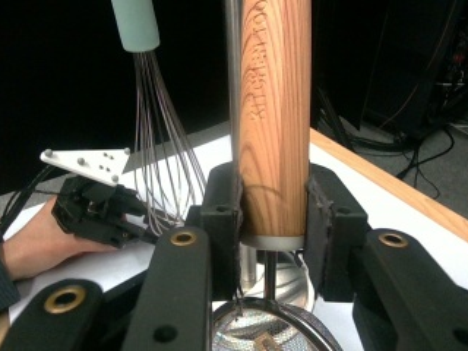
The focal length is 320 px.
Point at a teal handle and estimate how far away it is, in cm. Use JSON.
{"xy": [136, 21], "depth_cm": 17.1}
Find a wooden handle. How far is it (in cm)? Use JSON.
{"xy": [275, 57], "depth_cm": 9.5}
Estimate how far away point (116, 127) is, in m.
1.31
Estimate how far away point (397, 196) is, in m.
0.48
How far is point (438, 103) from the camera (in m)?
1.54
